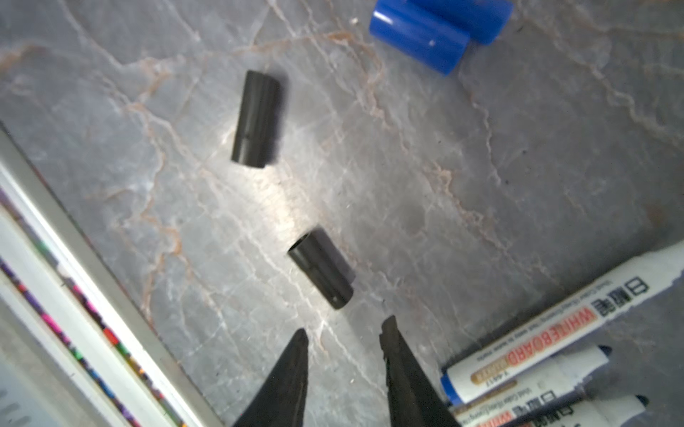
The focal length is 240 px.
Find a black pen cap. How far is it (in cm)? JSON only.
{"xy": [321, 267], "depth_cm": 10.7}
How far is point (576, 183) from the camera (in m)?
0.102
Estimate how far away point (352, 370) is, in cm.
13.1
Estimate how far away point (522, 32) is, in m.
0.092
